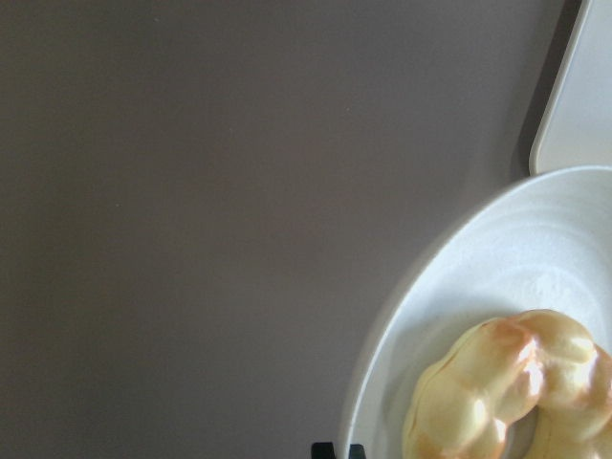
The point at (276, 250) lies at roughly 0.302 meters from the camera.
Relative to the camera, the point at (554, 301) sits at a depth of 0.182 meters.
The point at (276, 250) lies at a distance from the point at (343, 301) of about 0.062 meters.
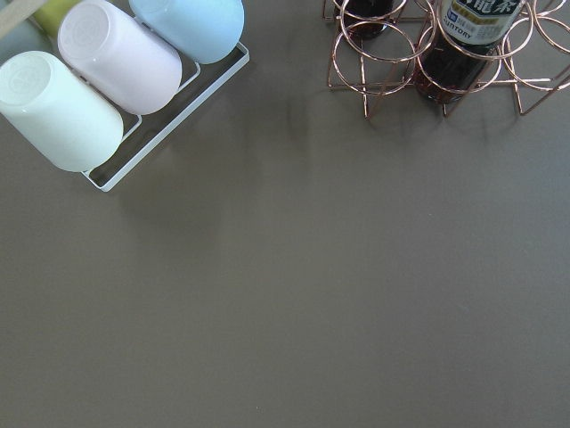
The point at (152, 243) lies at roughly 0.430 meters from the camera.
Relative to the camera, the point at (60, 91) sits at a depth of 0.304 meters.
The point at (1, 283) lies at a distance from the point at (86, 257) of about 0.090 meters.
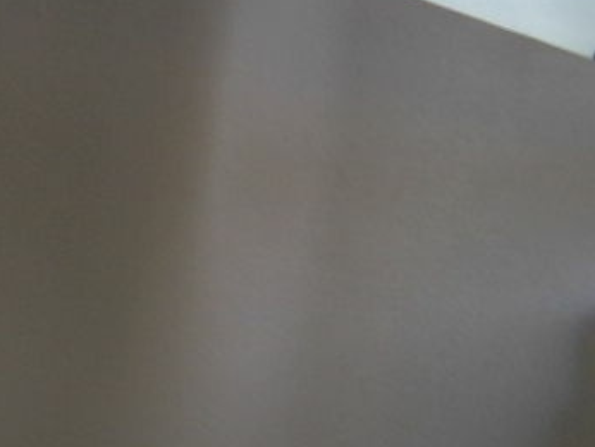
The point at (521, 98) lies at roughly 0.355 meters from the camera.
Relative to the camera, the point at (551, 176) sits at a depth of 0.345 meters.
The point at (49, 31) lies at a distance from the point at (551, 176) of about 0.210 meters.
